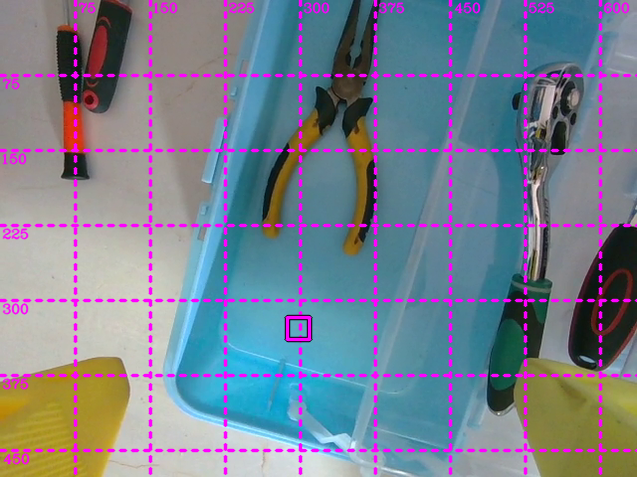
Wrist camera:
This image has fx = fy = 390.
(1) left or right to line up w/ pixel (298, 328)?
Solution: Should be left.
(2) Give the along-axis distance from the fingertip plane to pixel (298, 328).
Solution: Roughly 5.4 inches.
